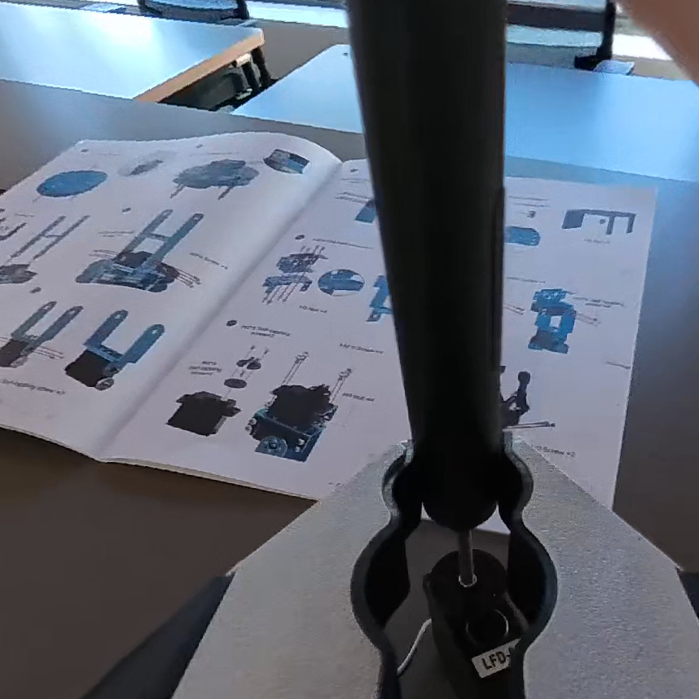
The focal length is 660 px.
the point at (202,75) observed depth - 207.8 cm
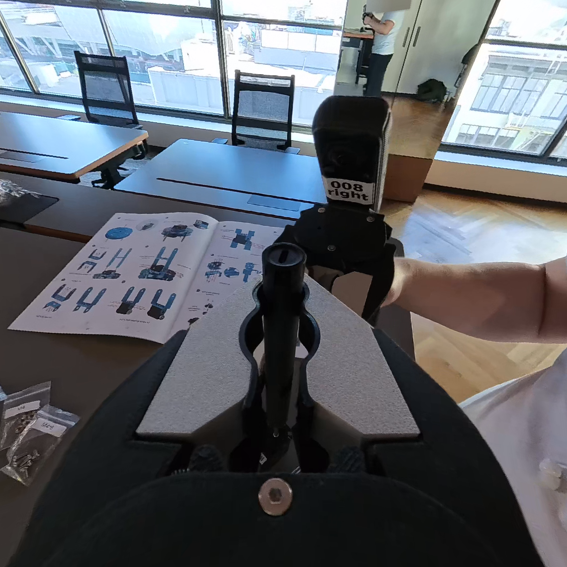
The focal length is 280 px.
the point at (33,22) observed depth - 312.7 cm
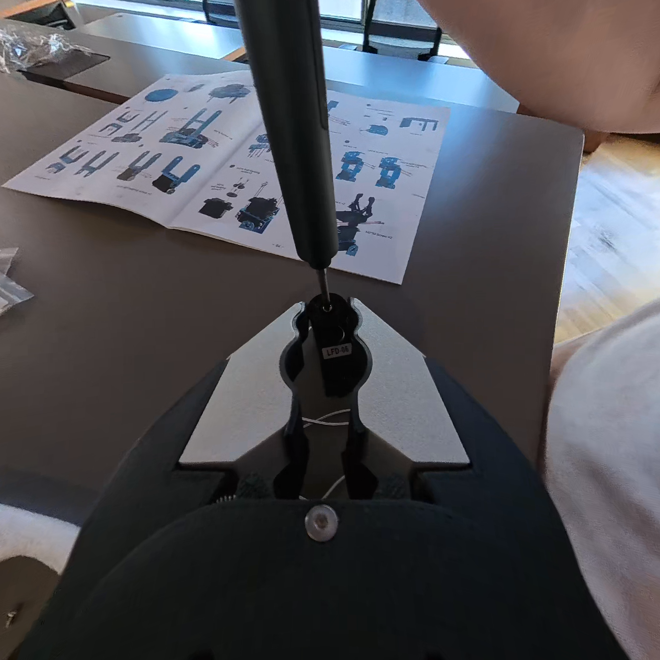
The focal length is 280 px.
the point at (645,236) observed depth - 164.4 cm
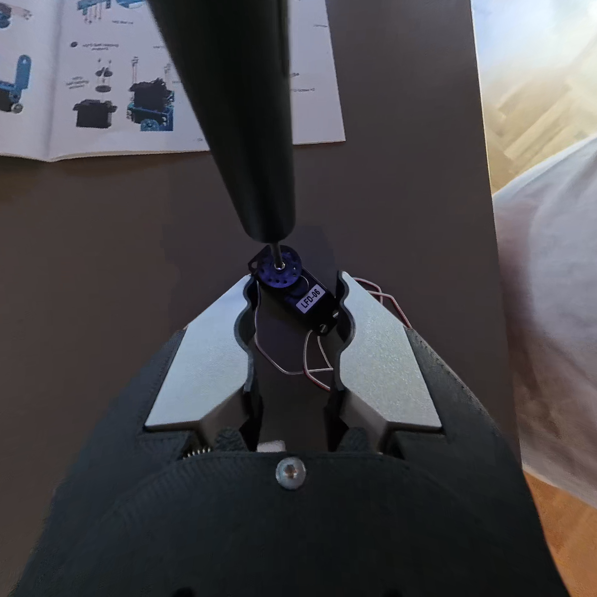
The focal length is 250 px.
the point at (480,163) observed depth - 18.3 cm
